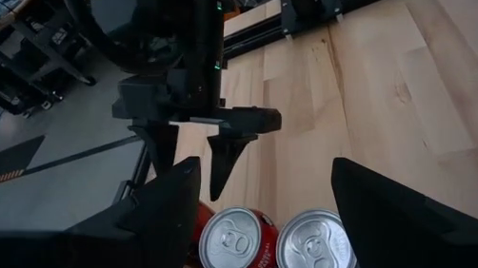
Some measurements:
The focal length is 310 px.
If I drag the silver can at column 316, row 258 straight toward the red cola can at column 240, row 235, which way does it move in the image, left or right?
left
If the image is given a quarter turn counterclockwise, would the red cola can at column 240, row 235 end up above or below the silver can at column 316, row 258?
below
